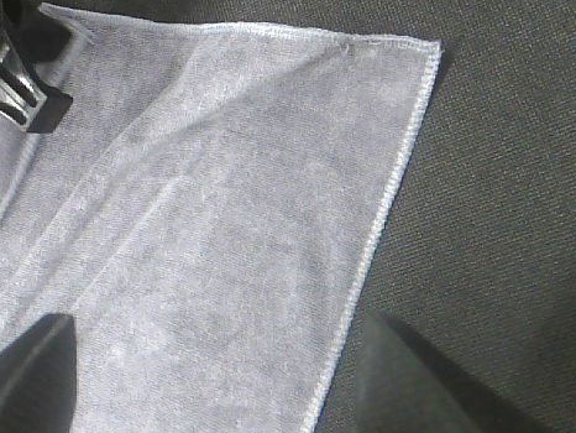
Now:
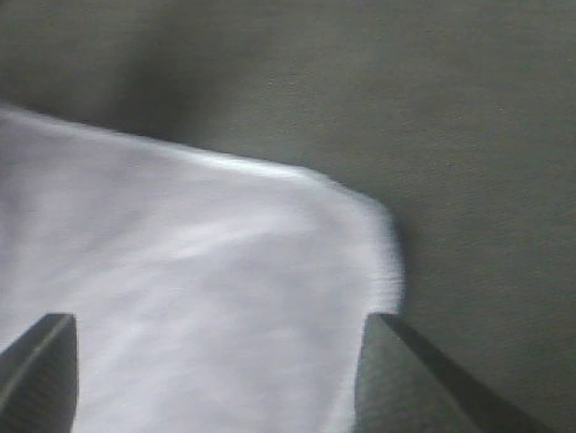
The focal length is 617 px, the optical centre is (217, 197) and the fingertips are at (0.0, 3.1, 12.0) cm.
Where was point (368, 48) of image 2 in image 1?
out of view
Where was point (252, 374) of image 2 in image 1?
[289, 205]
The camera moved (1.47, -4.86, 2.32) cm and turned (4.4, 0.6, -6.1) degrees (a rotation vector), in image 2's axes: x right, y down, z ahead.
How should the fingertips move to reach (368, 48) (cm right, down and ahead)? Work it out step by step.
In image 1: out of view, so can't triangulate
Estimated depth ≈ 31.0 cm
Right of the camera = (x − centre x) × depth ÷ focal length = (368 − 217) × 31.0 ÷ 617 = 7.6 cm
Down from the camera = (y − centre y) × depth ÷ focal length = (48 − 197) × 31.0 ÷ 617 = -7.5 cm
Offset = (right, down, depth) − fingertips = (7.6, -7.5, 31.0) − (0.0, 3.1, 12.0) = (7.6, -10.6, 19.0) cm
Between the fingers? no
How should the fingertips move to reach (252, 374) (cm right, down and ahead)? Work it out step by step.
In image 1: (289, 205)
Lens distortion: small
Without the rotation = (289, 205) rotated by (-4.4, -0.6, 6.1) degrees = (279, 260)
Parallax in y = 260 − 374 = -114 px
Pixels from centre = 260 − 197 = 63 px
Depth = (focal length × move down − pixels from centre × move ahead) ÷ parallax = (617 × (-4.86) − 63 × 2.32) ÷ (-114) = (-2998.62 − 146.16) ÷ (-114) = -3144.78 ÷ (-114) = 27.6 cm
Right of the camera = (x − centre x) × depth ÷ focal length = (252 − 217) × 27.6 ÷ 617 = 1.6 cm
Down from the camera = (y − centre y) × depth ÷ focal length = (374 − 197) × 27.6 ÷ 617 = 7.9 cm
Offset = (right, down, depth) − fingertips = (1.6, 7.9, 27.6) − (0.0, 3.1, 12.0) = (1.6, 4.8, 15.6) cm
Between the fingers? no
